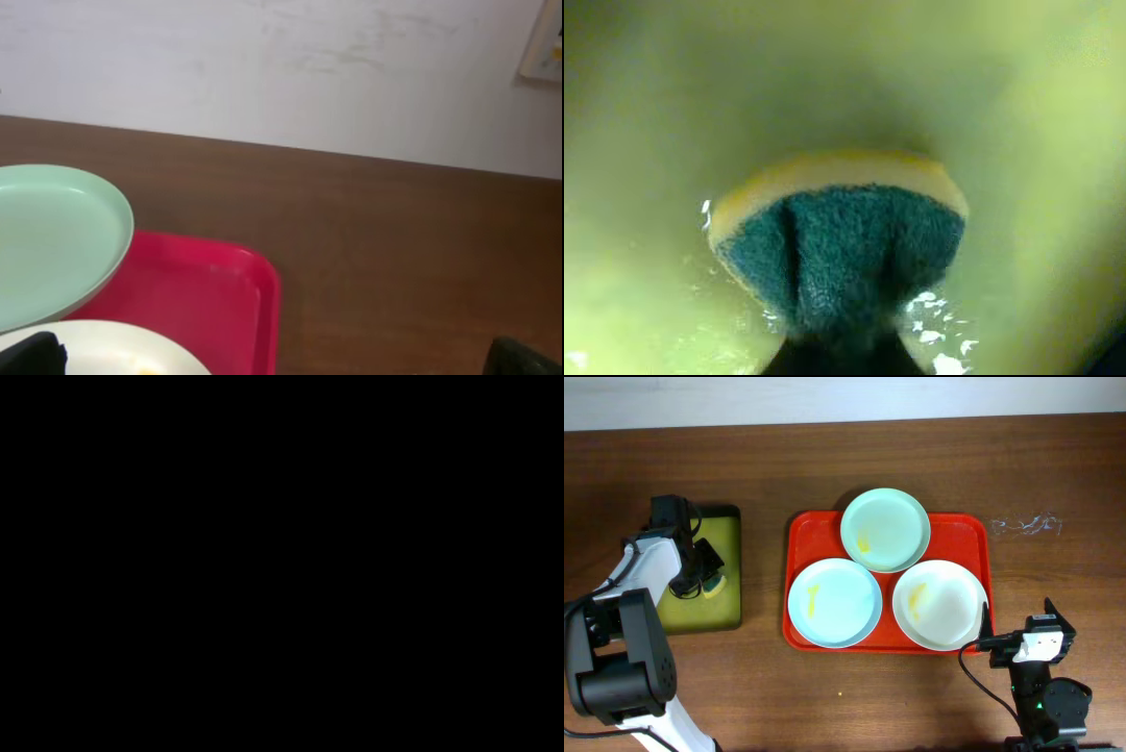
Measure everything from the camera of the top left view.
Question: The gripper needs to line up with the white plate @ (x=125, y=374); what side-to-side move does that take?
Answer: left: 9.0 centimetres

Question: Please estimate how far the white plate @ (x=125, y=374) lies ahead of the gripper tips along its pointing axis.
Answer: 12.7 centimetres

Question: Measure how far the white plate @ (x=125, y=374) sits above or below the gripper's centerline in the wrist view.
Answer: down: 14.0 centimetres

